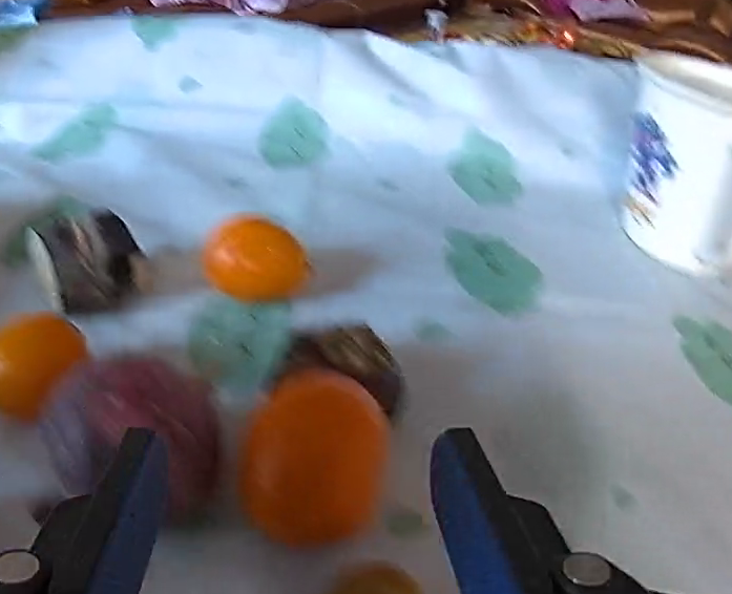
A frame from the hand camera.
Which is the closer of the two, point (x=628, y=322) or point (x=432, y=579)?
Options: point (x=628, y=322) | point (x=432, y=579)
=> point (x=432, y=579)
Which is the closer of the two, point (x=729, y=213) or point (x=659, y=510)?
Options: point (x=659, y=510) | point (x=729, y=213)
=> point (x=659, y=510)
Please report the distance between the lens and point (x=660, y=203).
Options: 0.31 m | 0.15 m
=> 0.31 m
